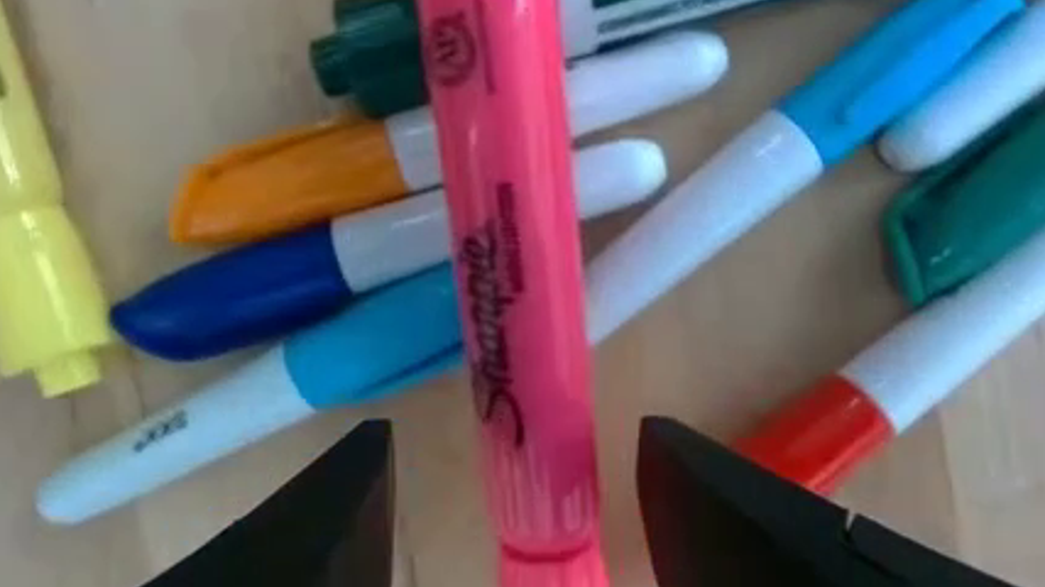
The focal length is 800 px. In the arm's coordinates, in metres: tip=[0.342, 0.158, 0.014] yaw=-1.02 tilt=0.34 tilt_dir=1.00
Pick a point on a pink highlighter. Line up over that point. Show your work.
Pink highlighter: at (500, 355)
Going straight down, the gripper lands at: (535, 458)
Error right in the image ≈ -0.005 m
Error up in the image ≈ 0.015 m
Image right, in the arm's axes = (cos(yaw), sin(yaw)) = (cos(-1.02), sin(-1.02)) = (0.523, -0.852)
Image up, in the arm's axes = (-sin(yaw), cos(yaw)) = (0.852, 0.523)
Move = error right × image right + error up × image up = -0.005 × (0.523, -0.852) + 0.015 × (0.852, 0.523) = (0.010, 0.012) m
Target = tip + move = (0.342, 0.158) + (0.010, 0.012) = (0.352, 0.170) m
Distance to move = √(0.010² + 0.012²) = 0.016 m
Lined up to begin with (within 0.02 m)? 0.016 < 0.02, so yes
